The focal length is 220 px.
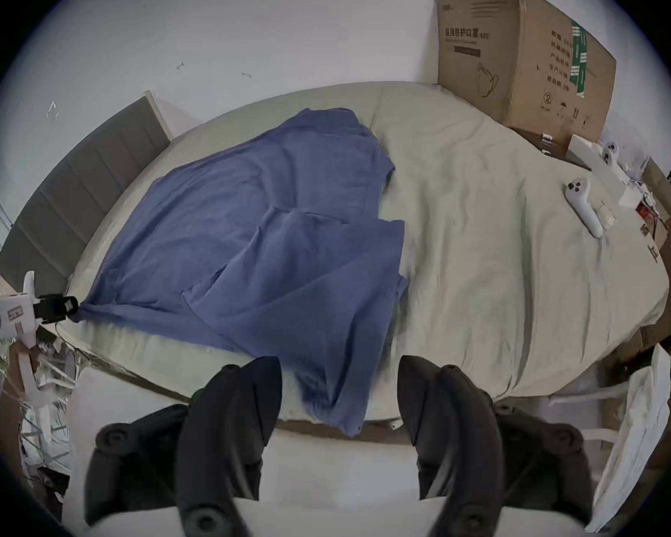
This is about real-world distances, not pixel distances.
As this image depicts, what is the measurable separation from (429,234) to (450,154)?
0.672 ft

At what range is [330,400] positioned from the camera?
5.58 inches

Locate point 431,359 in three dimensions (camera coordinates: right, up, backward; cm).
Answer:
(7.8, -7.4, -15.5)

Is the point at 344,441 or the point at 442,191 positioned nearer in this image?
the point at 344,441

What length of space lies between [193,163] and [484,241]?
64.4 cm

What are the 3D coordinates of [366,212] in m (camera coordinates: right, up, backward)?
(0.036, 0.065, -0.243)

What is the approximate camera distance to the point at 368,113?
45.4 centimetres

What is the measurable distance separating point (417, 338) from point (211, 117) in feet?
4.415

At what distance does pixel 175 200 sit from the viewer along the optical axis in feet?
1.159

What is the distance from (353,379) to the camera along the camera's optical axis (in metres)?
0.145

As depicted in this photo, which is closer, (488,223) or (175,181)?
(488,223)

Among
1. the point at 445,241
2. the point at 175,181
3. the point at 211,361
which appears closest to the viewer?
the point at 211,361

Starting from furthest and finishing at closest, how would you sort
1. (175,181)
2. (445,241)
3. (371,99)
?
(371,99), (175,181), (445,241)

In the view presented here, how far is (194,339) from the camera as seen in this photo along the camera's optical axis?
18.9 centimetres

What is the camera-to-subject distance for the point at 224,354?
0.598 feet

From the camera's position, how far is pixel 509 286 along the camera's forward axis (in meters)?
0.172

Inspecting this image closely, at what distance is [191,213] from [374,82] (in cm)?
95.0

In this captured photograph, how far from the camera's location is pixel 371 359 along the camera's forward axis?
15.2 centimetres

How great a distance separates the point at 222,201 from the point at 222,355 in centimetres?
24.0

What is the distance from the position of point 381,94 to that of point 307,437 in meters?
0.870

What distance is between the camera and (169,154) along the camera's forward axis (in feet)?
2.158

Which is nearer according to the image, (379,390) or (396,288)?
(379,390)

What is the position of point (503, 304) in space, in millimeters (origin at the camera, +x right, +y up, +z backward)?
(161, -34, -165)
